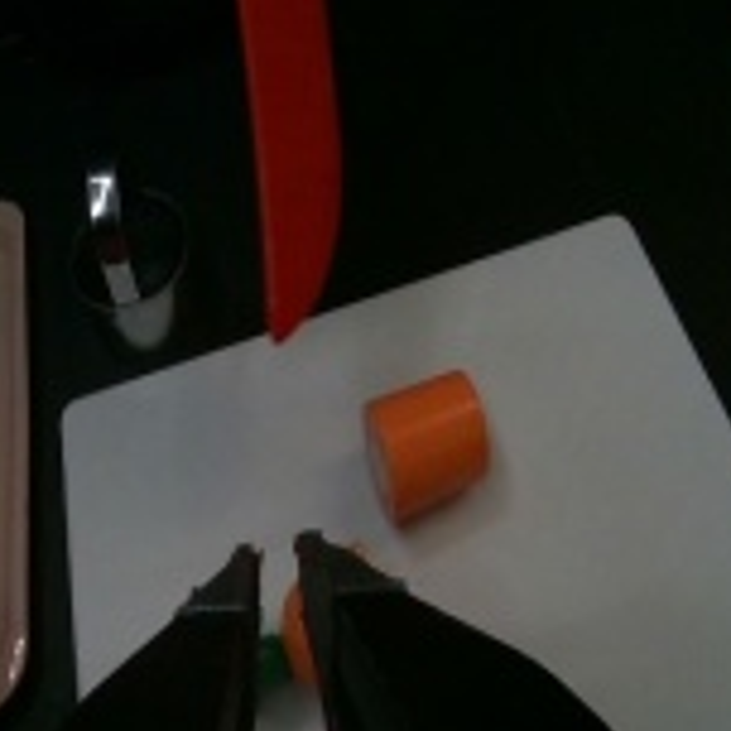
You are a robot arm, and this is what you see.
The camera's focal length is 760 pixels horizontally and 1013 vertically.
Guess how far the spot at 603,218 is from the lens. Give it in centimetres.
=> 37.6 cm
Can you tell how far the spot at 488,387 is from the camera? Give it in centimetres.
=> 33.6 cm
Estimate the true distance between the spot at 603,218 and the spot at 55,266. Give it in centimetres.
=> 26.9 cm
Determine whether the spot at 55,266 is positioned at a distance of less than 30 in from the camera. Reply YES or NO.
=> YES
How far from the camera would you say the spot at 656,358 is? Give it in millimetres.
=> 340 mm
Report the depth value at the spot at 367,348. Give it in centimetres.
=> 34.6 cm
